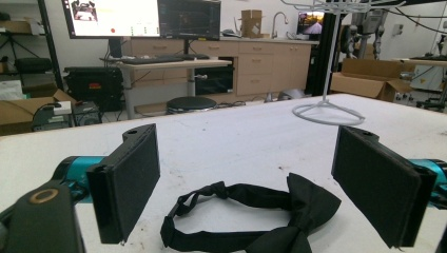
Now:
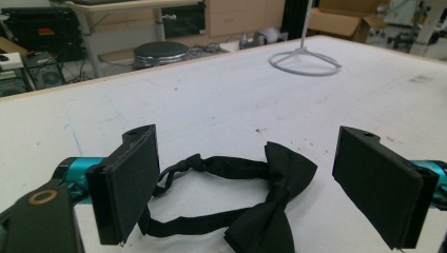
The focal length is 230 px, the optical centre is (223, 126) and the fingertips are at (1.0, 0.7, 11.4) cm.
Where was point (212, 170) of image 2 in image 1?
[235, 196]
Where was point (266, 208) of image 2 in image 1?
[288, 232]
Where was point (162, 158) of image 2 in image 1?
[189, 184]
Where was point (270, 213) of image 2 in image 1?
[292, 237]
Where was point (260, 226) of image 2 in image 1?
[282, 248]
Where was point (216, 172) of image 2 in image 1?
[239, 198]
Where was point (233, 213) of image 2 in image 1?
[254, 235]
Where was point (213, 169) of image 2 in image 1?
[236, 195]
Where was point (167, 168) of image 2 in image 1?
[192, 191]
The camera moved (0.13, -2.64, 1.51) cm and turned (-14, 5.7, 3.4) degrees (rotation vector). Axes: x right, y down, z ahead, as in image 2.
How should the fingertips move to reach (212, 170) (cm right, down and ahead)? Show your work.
Same point in image 1: (235, 196)
Lens distortion: small
Corrected for the turn = (235, 196) rotated by (14, -5.7, -3.4) degrees = (214, 138)
Disparity in y = 138 - 170 = -32 px
Pixels from centre = 138 - 126 = 12 px
Depth = (focal length · move down - pixels from centre · move ahead) / disparity = (230 · (-2.64) - 12 · 1.51) / (-32) = (-607.2 - 18.12) / (-32) = -625.32 / (-32) = 19.5 cm
Right of the camera = (x - centre x) · depth / focal length = (212 - 223) · 19.5 / 230 = -0.9 cm
Down from the camera = (y - centre y) · depth / focal length = (170 - 126) · 19.5 / 230 = 3.7 cm
From the fingertips = (right, down, depth) - fingertips = (-0.9, 3.7, 19.5) - (1.0, 0.7, 11.4) = (-1.9, 3.0, 8.1) cm
Between the fingers? no
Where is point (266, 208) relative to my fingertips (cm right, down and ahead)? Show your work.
Same point in image 1: (288, 232)
Lens distortion: small
Corrected for the turn = (288, 232) rotated by (14, -5.7, -3.4) degrees = (264, 165)
Disparity in y = 165 - 208 = -43 px
Pixels from centre = 165 - 126 = 39 px
Depth = (focal length · move down - pixels from centre · move ahead) / disparity = (230 · (-2.64) - 39 · 1.51) / (-43) = (-607.2 - 58.89) / (-43) = -666.09 / (-43) = 15.5 cm
Right of the camera = (x - centre x) · depth / focal length = (266 - 223) · 15.5 / 230 = 2.9 cm
Down from the camera = (y - centre y) · depth / focal length = (208 - 126) · 15.5 / 230 = 5.5 cm
From the fingertips = (right, down, depth) - fingertips = (2.9, 5.5, 15.5) - (1.0, 0.7, 11.4) = (1.9, 4.8, 4.1) cm
Between the fingers? no
